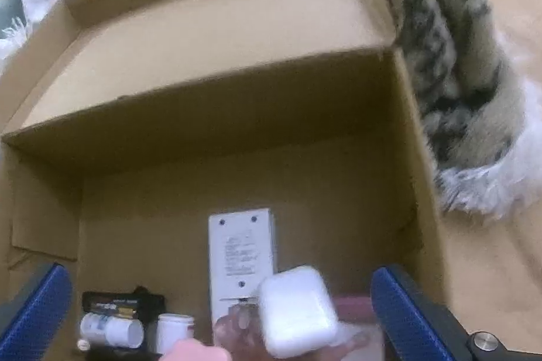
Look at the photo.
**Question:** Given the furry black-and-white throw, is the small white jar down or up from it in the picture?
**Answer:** down

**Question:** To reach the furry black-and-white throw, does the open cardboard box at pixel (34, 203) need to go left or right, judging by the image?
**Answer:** right

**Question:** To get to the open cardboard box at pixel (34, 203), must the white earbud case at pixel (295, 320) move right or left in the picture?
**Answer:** left

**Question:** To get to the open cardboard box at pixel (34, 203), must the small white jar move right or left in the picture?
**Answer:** left

